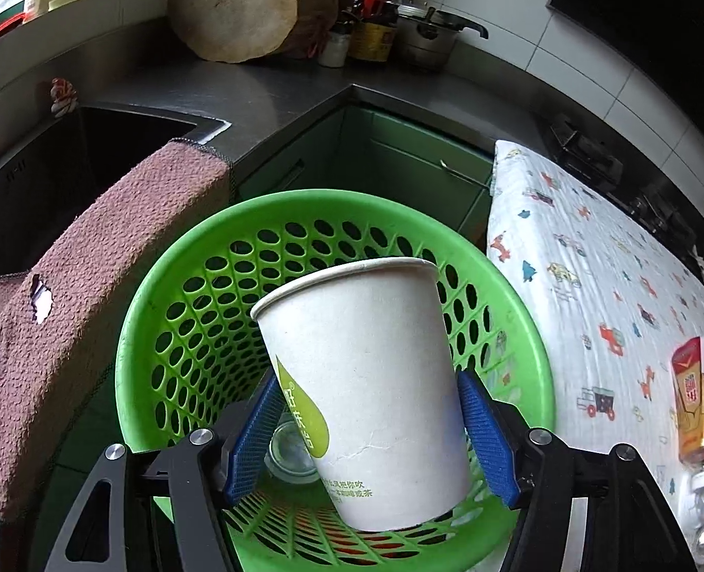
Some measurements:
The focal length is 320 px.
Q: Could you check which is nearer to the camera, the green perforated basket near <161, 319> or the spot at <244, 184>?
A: The green perforated basket near <161, 319>.
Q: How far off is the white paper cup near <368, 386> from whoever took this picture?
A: About 8.8 cm.
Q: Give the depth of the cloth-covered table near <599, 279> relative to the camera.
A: About 29.2 cm.
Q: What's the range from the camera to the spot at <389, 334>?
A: About 9.2 cm.
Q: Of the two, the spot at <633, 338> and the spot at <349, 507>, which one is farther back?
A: The spot at <633, 338>.
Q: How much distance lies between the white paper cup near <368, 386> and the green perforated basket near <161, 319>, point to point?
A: About 14.6 cm.
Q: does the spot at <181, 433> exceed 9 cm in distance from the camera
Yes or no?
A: Yes.
